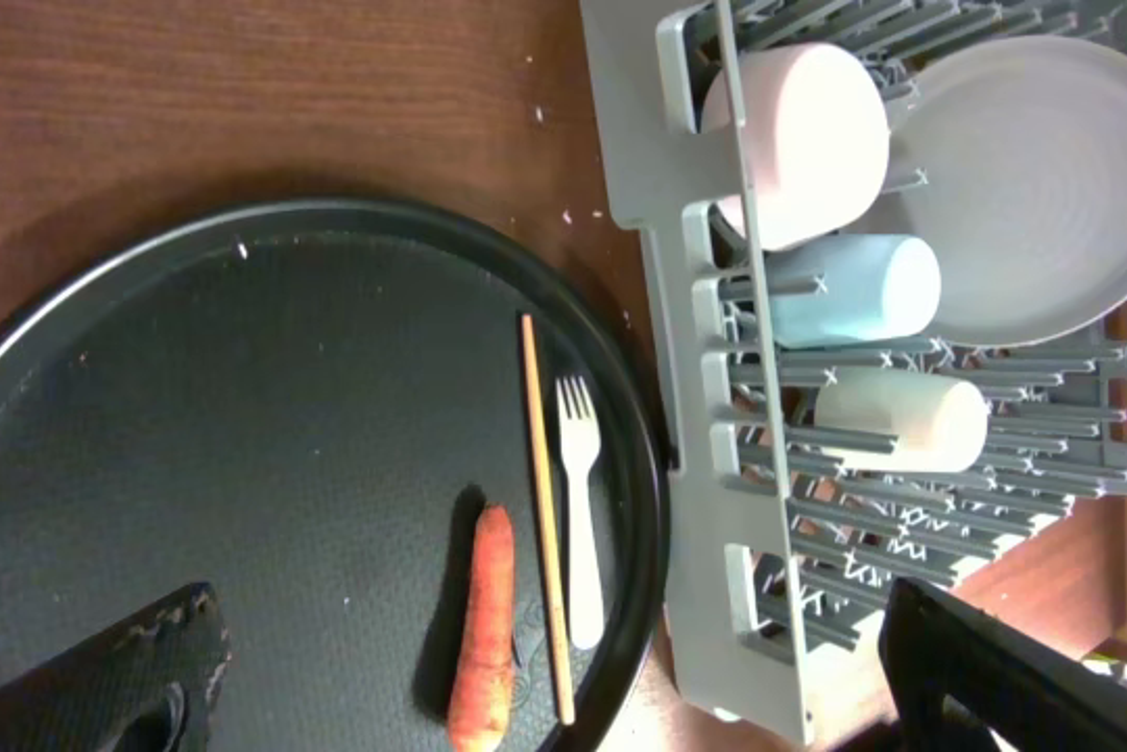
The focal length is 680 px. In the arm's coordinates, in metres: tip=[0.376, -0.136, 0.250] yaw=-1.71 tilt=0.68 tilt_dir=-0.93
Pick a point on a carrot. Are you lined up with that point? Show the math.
Carrot: pixel (481, 696)
Where the gripper would land if it went straight down: (283, 446)
Offset right in the picture ~ 0.092 m
Offset up in the picture ~ -0.130 m
Picture right, in the arm's axes = (cos(yaw), sin(yaw)) = (cos(-1.71), sin(-1.71)) = (-0.139, -0.990)
Picture up, in the arm's axes = (-sin(yaw), cos(yaw)) = (0.990, -0.139)
Move = offset right * picture right + offset up * picture up = 0.092 * (-0.139, -0.990) + (-0.130) * (0.990, -0.139) = (-0.141, -0.073) m
New position = tip + move = (0.376, -0.136) + (-0.141, -0.073) = (0.235, -0.209) m
Length of the move = sqrt((-0.141)**2 + (-0.073)**2) = 0.159 m
Lined up (within 0.02 m)? 0.159 >= 0.02, so no
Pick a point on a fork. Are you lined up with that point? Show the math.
Fork: pixel (579, 418)
Where the gripper would land if it went straight down: (283, 446)
Offset right in the picture ~ 0.158 m
Offset up in the picture ~ 0.010 m
Picture right, in the arm's axes = (cos(yaw), sin(yaw)) = (cos(-1.71), sin(-1.71)) = (-0.139, -0.990)
Picture up, in the arm's axes = (-sin(yaw), cos(yaw)) = (0.990, -0.139)
Move = offset right * picture right + offset up * picture up = 0.158 * (-0.139, -0.990) + 0.010 * (0.990, -0.139) = (-0.012, -0.158) m
New position = tip + move = (0.376, -0.136) + (-0.012, -0.158) = (0.364, -0.294) m
Length of the move = sqrt((-0.012)**2 + (-0.158)**2) = 0.158 m
Lined up (within 0.02 m)? 0.158 >= 0.02, so no
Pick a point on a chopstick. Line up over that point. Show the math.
Chopstick: pixel (526, 322)
Where the gripper would land if it went straight down: (283, 446)
Offset right in the picture ~ 0.126 m
Offset up in the picture ~ 0.064 m
Picture right, in the arm's axes = (cos(yaw), sin(yaw)) = (cos(-1.71), sin(-1.71)) = (-0.139, -0.990)
Picture up, in the arm's axes = (-sin(yaw), cos(yaw)) = (0.990, -0.139)
Move = offset right * picture right + offset up * picture up = 0.126 * (-0.139, -0.990) + 0.064 * (0.990, -0.139) = (0.046, -0.134) m
New position = tip + move = (0.376, -0.136) + (0.046, -0.134) = (0.422, -0.270) m
Length of the move = sqrt(0.046**2 + (-0.134)**2) = 0.142 m
Lined up before moving (within 0.02 m)? 0.142 >= 0.02, so no
